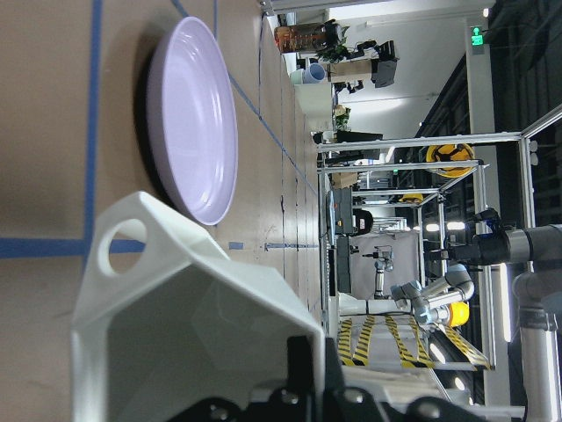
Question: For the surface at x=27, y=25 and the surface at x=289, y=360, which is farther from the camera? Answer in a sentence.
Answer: In terms of distance to the camera, between the surface at x=27, y=25 and the surface at x=289, y=360 the larger belongs to the surface at x=27, y=25.

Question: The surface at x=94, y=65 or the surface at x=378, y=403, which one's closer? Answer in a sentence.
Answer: For the surface at x=378, y=403 versus the surface at x=94, y=65, closer to the camera is the surface at x=378, y=403.

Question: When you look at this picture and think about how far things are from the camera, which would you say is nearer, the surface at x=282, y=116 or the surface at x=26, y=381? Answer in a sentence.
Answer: Between the surface at x=282, y=116 and the surface at x=26, y=381, the one more in the foreground is the surface at x=26, y=381.

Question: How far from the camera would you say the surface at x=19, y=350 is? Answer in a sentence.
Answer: The camera sees the surface at x=19, y=350 at a depth of 202 mm.

